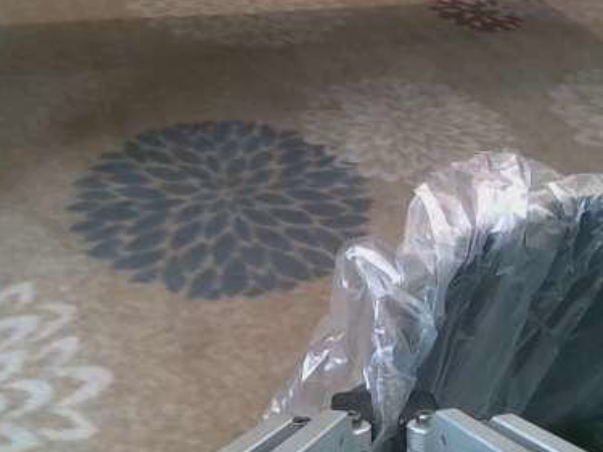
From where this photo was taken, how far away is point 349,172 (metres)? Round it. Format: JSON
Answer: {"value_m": 0.90}
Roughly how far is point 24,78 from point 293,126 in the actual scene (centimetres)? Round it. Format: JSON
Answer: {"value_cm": 43}
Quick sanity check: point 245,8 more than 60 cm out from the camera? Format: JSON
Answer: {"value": true}
